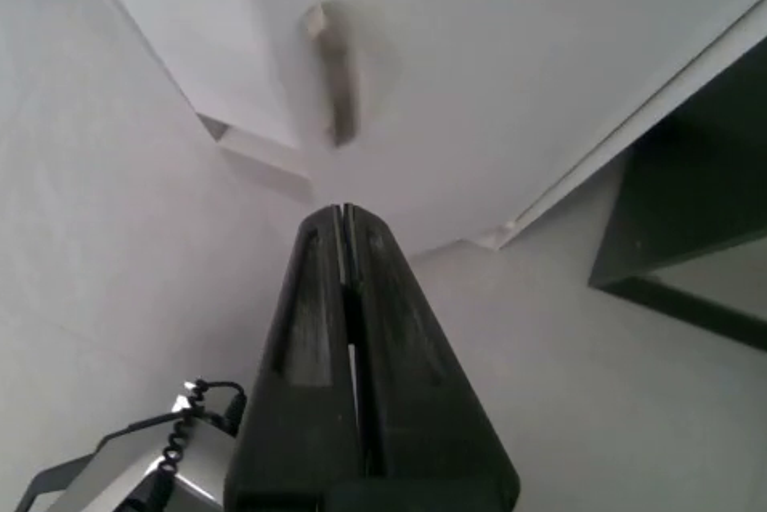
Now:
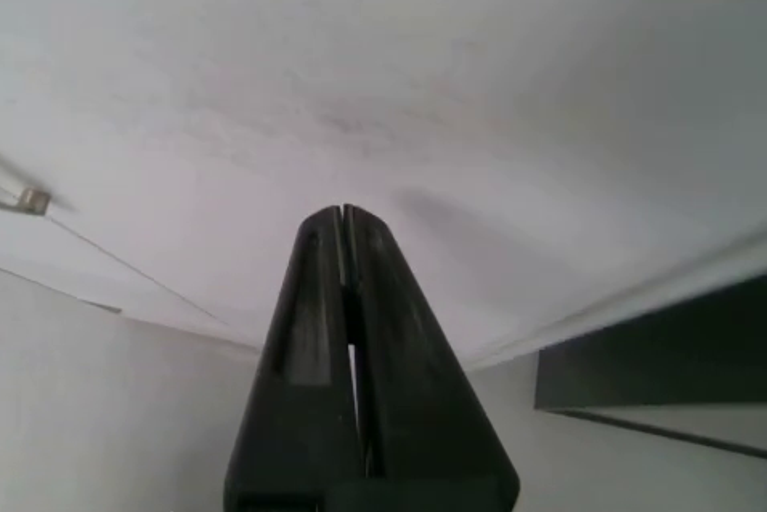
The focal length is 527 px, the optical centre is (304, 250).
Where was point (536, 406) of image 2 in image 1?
[590, 281]
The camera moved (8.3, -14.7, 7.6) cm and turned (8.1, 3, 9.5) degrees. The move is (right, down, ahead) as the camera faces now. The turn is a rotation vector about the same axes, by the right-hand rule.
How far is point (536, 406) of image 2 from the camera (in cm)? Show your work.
Match in image 1: (590, 281)
Lens distortion: small
With the camera's turn undone = (590, 281) rotated by (-8.1, -3, -9.5) degrees = (566, 310)
Disparity in y = 310 - 406 = -96 px
Pixels from centre = 310 - 250 = 60 px
Depth = (focal length * move down - pixels from centre * move ahead) / disparity = (527 * (-14.7) - 60 * 7.6) / (-96) = (-7746.9 - 456) / (-96) = -8202.9 / (-96) = 85.4 cm
